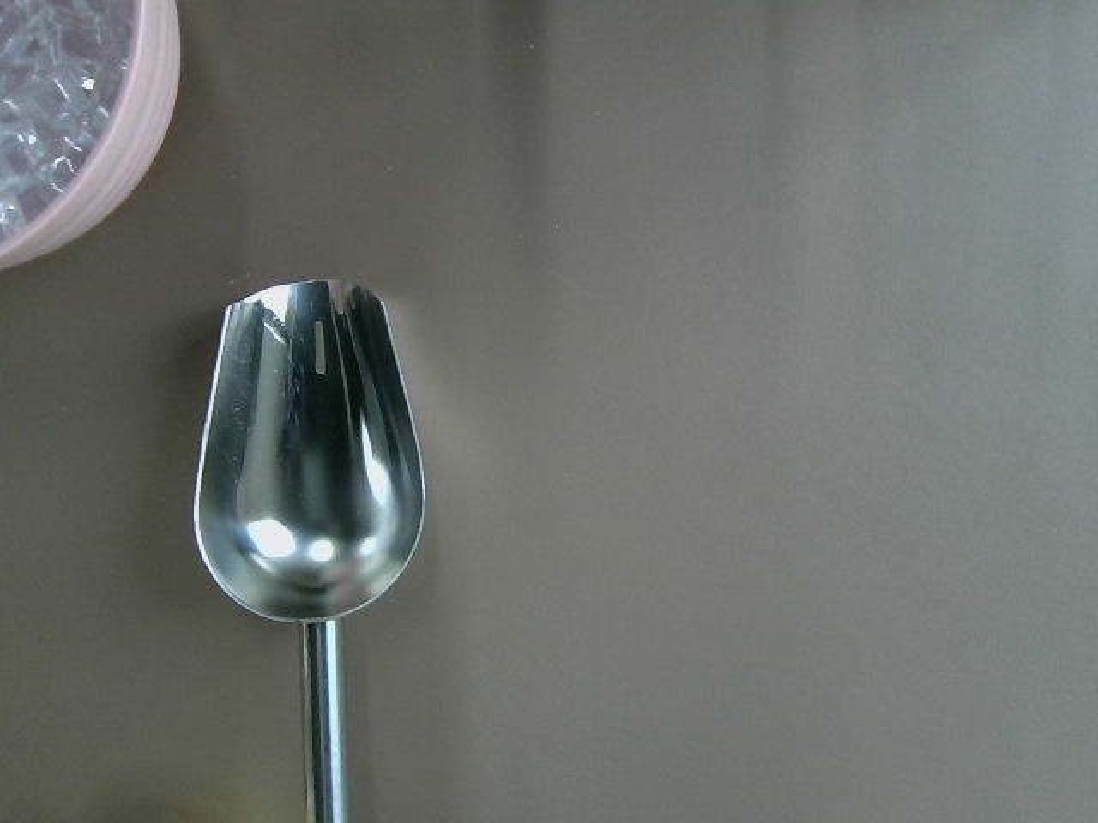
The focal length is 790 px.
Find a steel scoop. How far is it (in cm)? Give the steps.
Location: (311, 475)
Edges: (196, 534), (406, 562)
Apparent span = sqrt((406 - 196)**2 + (562 - 534)**2) = 212 px
Real span ~ 9.0 cm
Depth = focal length * real span / apparent span = 790 * 9.0 / 212 = 33.5 cm
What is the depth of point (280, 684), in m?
0.385
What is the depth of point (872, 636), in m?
0.386
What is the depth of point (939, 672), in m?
0.388
